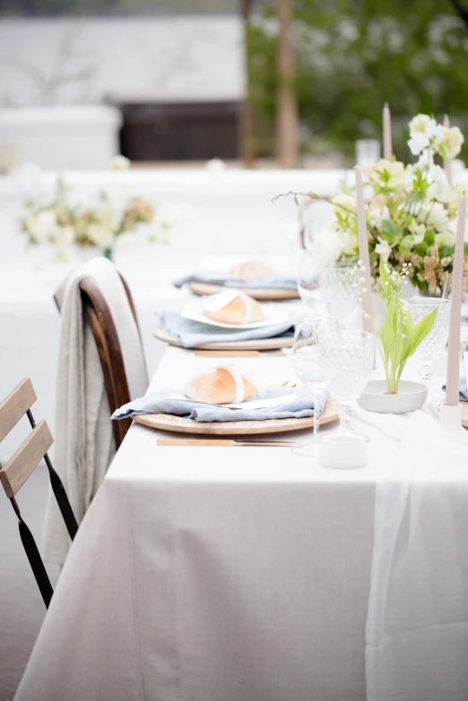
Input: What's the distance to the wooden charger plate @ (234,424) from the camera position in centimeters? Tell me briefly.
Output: Somewhere near 218 cm.
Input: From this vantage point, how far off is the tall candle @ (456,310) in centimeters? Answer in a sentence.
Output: The tall candle @ (456,310) sits about 215 cm away.
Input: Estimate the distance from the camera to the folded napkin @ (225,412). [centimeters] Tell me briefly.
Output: Depth: 221 cm.
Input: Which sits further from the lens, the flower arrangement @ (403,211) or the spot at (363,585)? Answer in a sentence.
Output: The flower arrangement @ (403,211) is further away.
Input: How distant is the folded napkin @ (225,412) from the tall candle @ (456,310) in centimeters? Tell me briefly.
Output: roughly 39 cm
